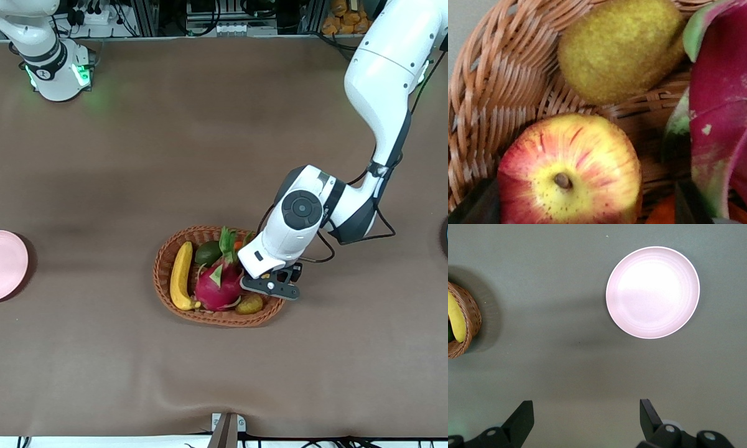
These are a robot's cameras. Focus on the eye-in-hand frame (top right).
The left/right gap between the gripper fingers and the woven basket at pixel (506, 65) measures 3.9 cm left.
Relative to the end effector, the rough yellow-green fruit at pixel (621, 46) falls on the right.
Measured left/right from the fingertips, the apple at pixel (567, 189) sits 0.8 cm left.
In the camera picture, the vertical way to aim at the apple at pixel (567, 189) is up.
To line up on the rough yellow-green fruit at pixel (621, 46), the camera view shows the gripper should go up.
